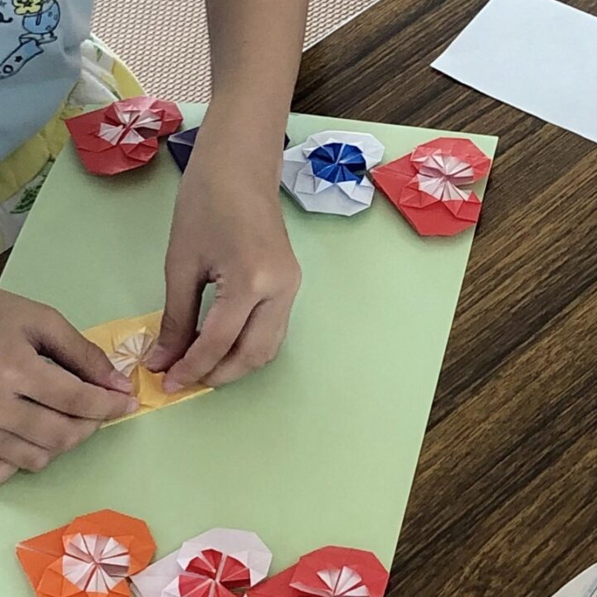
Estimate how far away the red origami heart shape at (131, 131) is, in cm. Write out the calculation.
Opposite edges: (76, 153), (182, 115)
True span ~ 6.5 cm
Apparent span = sqrt((182 - 76)**2 + (153 - 115)**2) = 113 px
Focal length ~ 1140 px
Distance = focal length * true span / apparent span = 1140 * 6.5 / 113 = 65.6 cm
